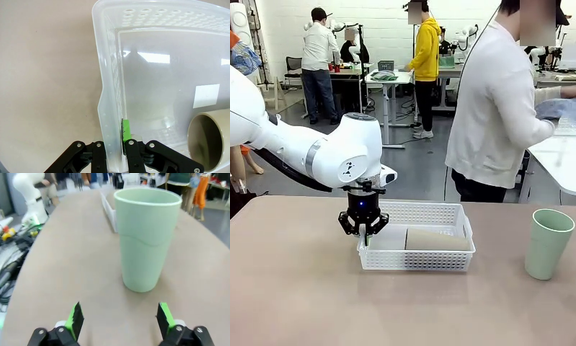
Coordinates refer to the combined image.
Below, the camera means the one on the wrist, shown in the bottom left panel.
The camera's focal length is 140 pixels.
For the spot at (35, 298) versus the mint cup located at (147, 238), the deeper object is the spot at (35, 298).
The spot at (61, 340) is at a depth of 8 cm.
The distance from the camera to the spot at (0, 255) exceeds that to the spot at (171, 300) by 40 cm.
Looking at the spot at (75, 315) and the spot at (106, 282), the camera sits closer to the spot at (75, 315).
In the real scene, the spot at (171, 300) and the mint cup located at (147, 238) are separated by 13 cm, point to point.
The camera sees the spot at (10, 185) at a depth of 286 cm.
